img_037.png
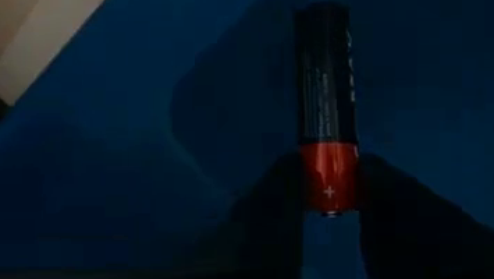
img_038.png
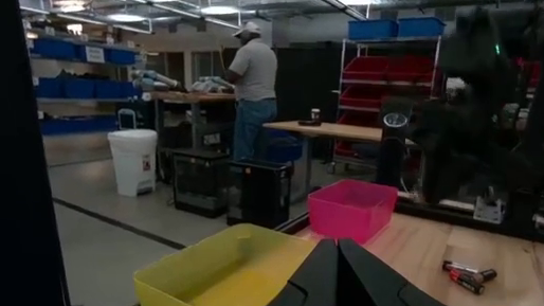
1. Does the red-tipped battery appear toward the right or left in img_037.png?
Right
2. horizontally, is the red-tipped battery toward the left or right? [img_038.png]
Right
